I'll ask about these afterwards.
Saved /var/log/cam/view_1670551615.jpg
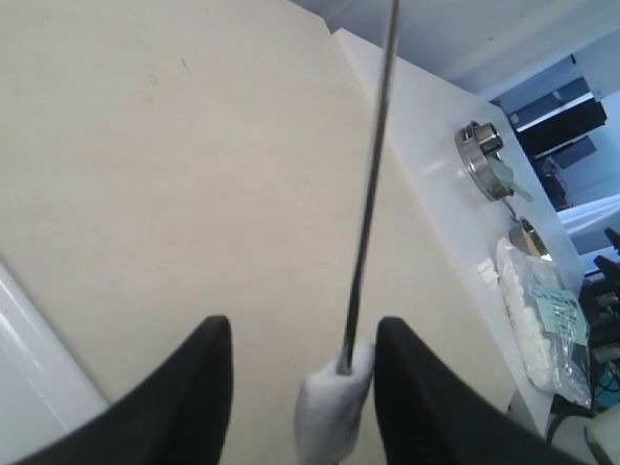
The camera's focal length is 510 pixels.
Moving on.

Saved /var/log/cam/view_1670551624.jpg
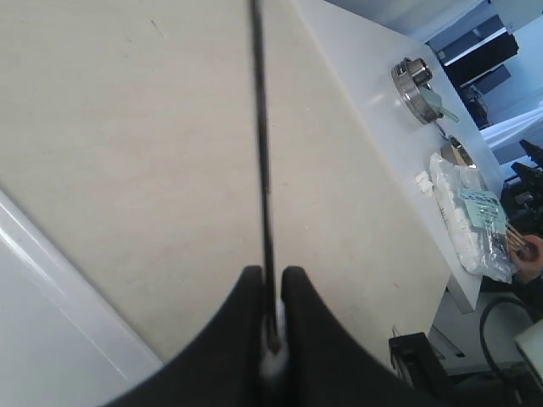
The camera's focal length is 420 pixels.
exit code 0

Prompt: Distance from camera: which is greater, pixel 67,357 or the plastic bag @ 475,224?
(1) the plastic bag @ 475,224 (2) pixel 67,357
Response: (1) the plastic bag @ 475,224

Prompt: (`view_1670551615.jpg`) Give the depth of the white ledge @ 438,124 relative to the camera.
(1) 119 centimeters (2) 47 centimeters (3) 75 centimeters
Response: (1) 119 centimeters

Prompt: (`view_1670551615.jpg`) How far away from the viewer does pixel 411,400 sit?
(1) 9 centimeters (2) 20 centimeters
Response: (1) 9 centimeters

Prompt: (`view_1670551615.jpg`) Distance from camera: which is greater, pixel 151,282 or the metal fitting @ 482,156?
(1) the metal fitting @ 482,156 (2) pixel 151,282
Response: (1) the metal fitting @ 482,156

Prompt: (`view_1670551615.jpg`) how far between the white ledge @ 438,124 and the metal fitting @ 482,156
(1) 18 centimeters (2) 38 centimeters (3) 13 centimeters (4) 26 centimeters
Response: (3) 13 centimeters

